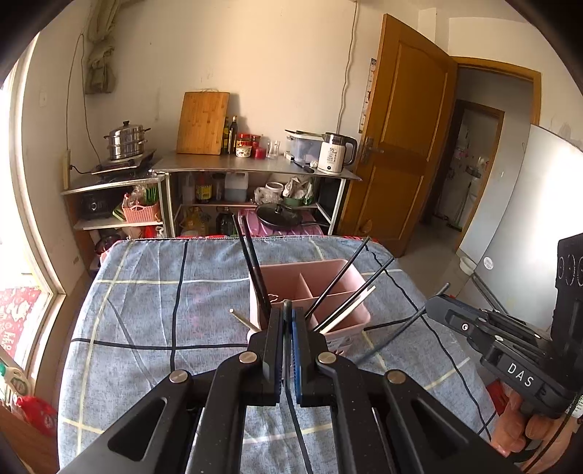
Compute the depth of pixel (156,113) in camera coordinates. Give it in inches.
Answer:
About 43.0 inches from the camera.
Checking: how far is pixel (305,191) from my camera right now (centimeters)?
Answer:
It's roughly 158.7 centimeters from the lens.
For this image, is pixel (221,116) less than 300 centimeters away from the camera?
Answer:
Yes
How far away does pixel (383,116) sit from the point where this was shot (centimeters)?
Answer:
That's 114.5 centimeters.
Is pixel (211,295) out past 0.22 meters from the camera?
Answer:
Yes
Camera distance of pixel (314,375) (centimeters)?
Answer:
That's 7.3 centimeters.
